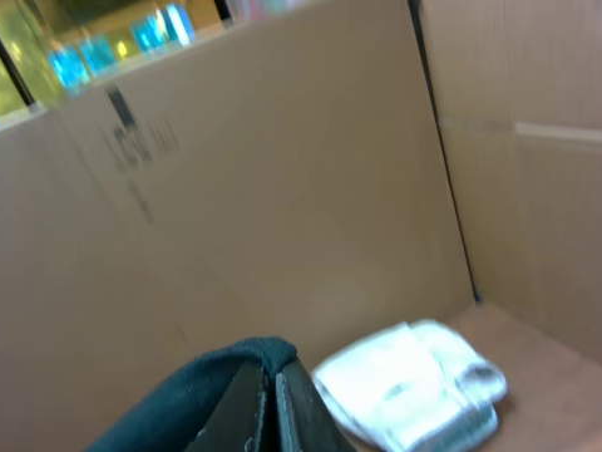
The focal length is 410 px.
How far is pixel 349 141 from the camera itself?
79.8 cm

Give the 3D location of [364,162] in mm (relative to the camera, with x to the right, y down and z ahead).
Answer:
(125, -127, 824)

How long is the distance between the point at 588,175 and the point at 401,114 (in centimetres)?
33.3

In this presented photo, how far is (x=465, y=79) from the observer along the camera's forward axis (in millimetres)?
745

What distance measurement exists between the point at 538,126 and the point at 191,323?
695mm

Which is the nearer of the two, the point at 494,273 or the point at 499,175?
the point at 499,175

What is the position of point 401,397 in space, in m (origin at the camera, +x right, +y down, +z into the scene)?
(0.178, 0.304, 0.736)

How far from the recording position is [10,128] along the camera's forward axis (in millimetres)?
584

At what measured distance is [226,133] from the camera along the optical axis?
706 millimetres

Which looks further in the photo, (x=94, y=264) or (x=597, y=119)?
(x=94, y=264)

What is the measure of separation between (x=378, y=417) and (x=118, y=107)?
0.682 metres

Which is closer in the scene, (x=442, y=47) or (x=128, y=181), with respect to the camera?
(x=128, y=181)

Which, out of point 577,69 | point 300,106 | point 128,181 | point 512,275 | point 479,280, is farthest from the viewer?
point 479,280

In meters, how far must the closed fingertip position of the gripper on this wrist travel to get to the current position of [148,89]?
0.648

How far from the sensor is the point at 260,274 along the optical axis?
2.675 feet

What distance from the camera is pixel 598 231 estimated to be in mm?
650

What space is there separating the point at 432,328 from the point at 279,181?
1.479 feet

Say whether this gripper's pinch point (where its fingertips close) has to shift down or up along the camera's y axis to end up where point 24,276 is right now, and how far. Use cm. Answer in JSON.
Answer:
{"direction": "down", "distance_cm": 5.1}

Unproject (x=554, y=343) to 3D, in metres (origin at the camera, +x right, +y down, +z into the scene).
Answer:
(0.509, 0.236, 0.852)

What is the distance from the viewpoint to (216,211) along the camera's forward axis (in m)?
0.742

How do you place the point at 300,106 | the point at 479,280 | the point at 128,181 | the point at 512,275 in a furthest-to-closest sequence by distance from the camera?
the point at 479,280 → the point at 512,275 → the point at 300,106 → the point at 128,181

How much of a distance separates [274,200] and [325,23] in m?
0.327

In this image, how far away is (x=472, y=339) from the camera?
3.063 feet

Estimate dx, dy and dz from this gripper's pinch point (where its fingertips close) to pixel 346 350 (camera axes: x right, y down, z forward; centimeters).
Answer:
(10.5, 23.5, 79.6)

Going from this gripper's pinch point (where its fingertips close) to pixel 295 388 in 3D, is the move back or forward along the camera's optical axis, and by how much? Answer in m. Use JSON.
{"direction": "back", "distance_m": 0.023}

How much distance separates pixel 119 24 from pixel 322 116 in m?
2.374

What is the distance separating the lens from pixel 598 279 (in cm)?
69.2
